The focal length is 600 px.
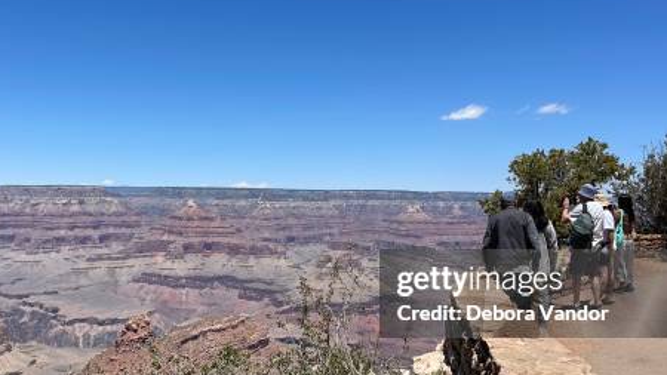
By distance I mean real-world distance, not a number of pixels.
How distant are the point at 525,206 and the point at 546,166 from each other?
11.4 meters

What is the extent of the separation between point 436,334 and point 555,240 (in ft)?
7.05

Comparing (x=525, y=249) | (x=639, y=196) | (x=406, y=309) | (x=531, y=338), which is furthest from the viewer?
(x=639, y=196)

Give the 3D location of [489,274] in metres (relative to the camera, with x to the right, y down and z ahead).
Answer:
(2.03, 1.15, 7.89)

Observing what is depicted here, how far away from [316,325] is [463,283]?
7.05 ft

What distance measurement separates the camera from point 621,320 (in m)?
8.26

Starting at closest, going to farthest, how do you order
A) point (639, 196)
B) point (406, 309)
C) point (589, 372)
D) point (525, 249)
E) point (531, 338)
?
point (589, 372)
point (531, 338)
point (525, 249)
point (406, 309)
point (639, 196)

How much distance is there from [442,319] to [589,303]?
2.20 meters

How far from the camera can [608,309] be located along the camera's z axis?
346 inches

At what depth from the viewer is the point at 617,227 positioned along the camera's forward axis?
959 centimetres

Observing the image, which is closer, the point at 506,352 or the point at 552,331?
the point at 506,352

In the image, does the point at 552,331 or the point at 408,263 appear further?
the point at 408,263

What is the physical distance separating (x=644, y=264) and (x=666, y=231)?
7.17 feet

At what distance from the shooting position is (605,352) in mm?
6748

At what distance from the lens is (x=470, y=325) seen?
6401 millimetres

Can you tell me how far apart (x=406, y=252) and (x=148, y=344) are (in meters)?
4.52

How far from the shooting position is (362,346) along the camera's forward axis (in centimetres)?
852

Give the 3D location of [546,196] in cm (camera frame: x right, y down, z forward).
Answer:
(637, 28, 1839)

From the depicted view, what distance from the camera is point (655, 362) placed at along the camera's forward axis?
6421 millimetres

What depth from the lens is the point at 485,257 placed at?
7763 millimetres

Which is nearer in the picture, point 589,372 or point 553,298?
point 589,372

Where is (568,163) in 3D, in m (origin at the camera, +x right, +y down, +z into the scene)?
(7.05, -0.70, 18.49)

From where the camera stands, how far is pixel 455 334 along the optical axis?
24.2 ft
